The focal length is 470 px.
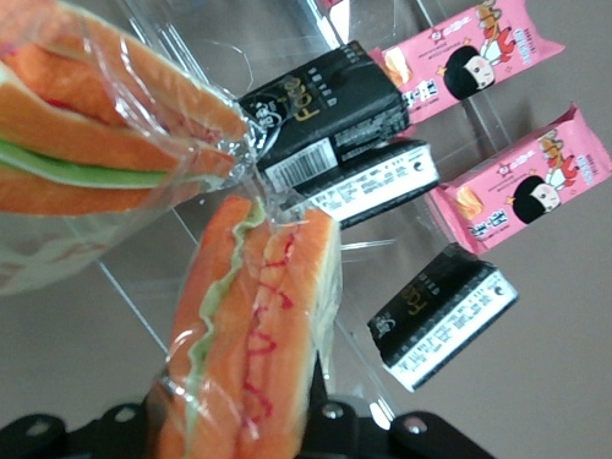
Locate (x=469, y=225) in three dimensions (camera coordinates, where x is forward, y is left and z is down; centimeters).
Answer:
(31.4, -10.6, -0.3)

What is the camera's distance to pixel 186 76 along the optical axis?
142 millimetres

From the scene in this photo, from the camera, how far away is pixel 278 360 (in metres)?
0.120

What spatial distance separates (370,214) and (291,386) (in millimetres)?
122

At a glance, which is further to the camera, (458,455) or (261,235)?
(261,235)

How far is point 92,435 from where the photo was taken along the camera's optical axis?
101 millimetres

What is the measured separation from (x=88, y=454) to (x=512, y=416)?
0.423 meters

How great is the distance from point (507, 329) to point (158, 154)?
0.360 meters

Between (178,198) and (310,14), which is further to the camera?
(310,14)

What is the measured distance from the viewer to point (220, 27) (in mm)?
322

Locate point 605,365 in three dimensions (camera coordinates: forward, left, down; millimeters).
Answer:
(430, -261, 118)

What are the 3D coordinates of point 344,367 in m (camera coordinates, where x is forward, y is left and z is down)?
(0.393, -0.031, 0.113)

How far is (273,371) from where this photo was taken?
0.118m

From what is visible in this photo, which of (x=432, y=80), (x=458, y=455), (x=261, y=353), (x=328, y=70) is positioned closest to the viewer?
(x=458, y=455)

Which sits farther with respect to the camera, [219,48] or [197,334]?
[219,48]

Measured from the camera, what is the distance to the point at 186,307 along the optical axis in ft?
0.449

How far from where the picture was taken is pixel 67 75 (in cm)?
10.1

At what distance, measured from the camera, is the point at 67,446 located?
10.0 cm

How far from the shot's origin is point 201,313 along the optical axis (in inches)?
5.17

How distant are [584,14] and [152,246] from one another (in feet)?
1.215

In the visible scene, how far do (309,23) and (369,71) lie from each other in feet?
0.450

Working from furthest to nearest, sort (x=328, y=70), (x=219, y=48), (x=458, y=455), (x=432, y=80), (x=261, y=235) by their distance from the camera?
(x=219, y=48) > (x=432, y=80) > (x=328, y=70) > (x=261, y=235) > (x=458, y=455)

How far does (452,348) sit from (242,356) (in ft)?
0.503
